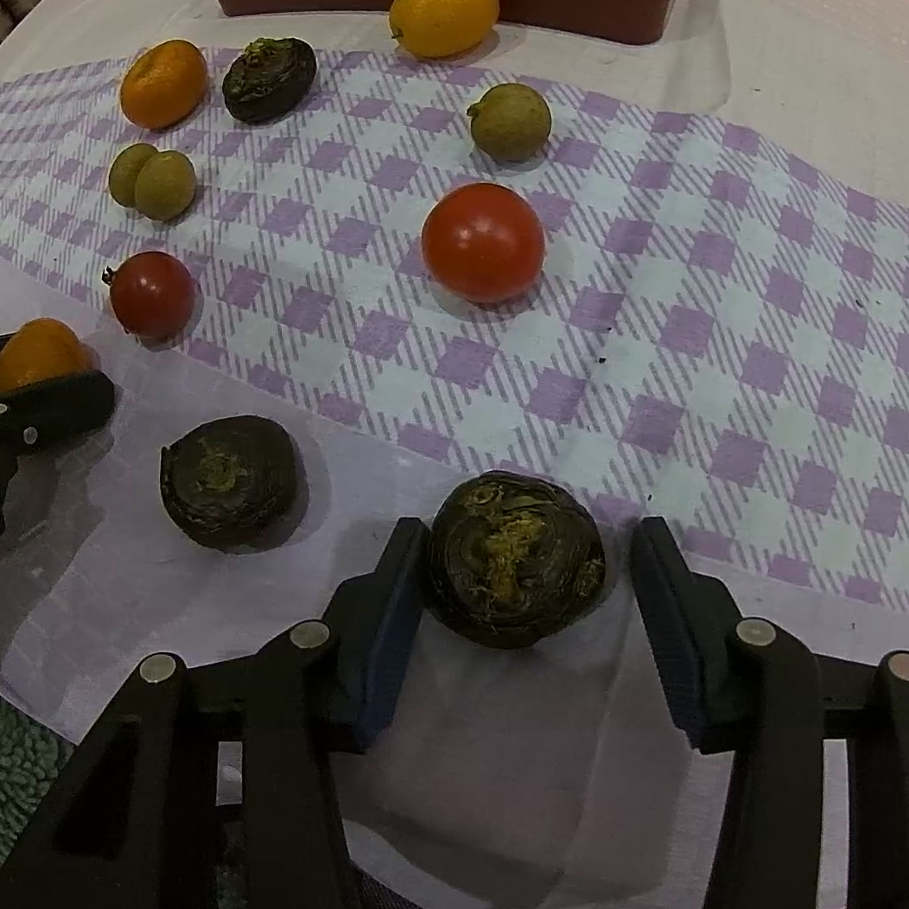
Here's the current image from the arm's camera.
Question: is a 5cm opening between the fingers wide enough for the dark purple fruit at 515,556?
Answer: Yes

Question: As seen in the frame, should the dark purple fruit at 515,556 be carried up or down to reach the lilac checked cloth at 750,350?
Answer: Up

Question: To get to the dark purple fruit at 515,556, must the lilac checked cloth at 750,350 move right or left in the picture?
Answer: Left

